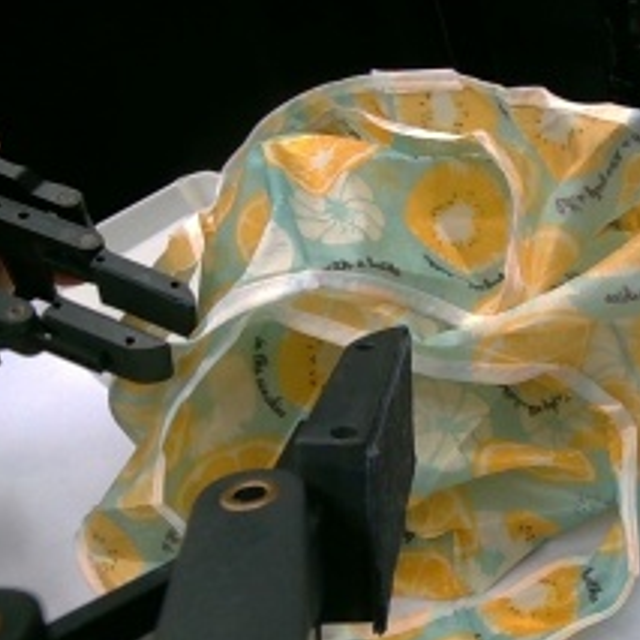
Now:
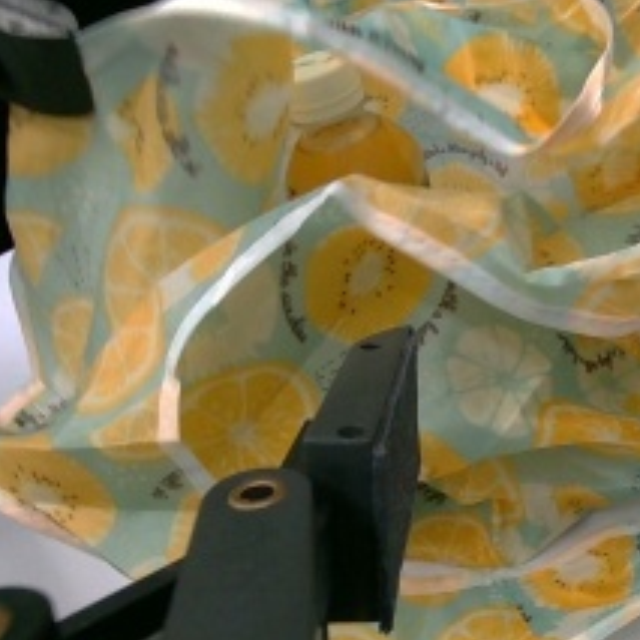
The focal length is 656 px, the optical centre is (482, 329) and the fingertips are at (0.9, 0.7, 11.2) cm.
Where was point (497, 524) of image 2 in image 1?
[458, 555]
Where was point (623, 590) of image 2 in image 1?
[570, 616]
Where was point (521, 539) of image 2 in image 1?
[480, 567]
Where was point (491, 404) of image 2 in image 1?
[432, 444]
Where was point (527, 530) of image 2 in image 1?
[484, 558]
